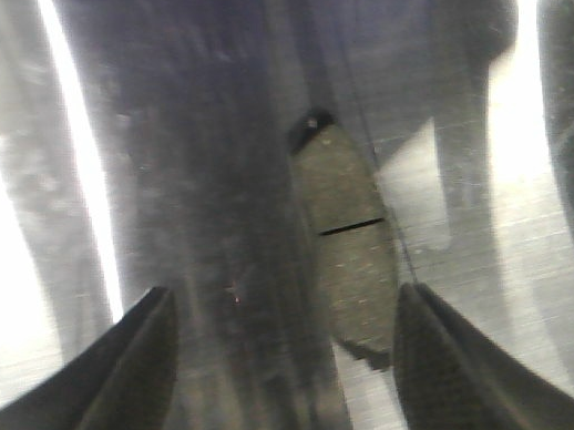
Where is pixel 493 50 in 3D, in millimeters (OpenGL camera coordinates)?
(106, 84, -277)

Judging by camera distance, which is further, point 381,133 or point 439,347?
point 381,133

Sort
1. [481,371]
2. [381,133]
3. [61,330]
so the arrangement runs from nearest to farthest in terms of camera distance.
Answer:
[481,371] → [61,330] → [381,133]

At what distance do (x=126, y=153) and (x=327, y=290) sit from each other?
11.1cm

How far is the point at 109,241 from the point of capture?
24.4 cm

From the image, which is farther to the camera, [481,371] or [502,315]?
[502,315]

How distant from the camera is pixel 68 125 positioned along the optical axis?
252mm

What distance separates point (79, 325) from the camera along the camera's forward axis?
238 millimetres

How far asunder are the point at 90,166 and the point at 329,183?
11.0 centimetres

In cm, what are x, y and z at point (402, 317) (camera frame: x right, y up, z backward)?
(2.4, -2.1, -11.5)

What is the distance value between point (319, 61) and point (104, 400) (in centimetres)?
22.1

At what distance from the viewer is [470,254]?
0.257 meters

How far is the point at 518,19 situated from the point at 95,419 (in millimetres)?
285

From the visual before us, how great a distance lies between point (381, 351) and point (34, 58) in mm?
209

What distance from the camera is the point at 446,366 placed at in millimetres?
93

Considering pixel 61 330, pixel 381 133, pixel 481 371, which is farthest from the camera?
pixel 381 133

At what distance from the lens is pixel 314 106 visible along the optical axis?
263mm

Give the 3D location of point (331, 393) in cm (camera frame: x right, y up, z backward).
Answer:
(1.9, -7.7, -24.2)

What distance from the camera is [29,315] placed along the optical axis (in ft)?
0.778

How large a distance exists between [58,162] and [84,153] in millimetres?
12

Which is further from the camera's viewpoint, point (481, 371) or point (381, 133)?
point (381, 133)

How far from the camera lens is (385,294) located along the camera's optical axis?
0.794ft

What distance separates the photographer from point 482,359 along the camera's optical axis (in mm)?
89
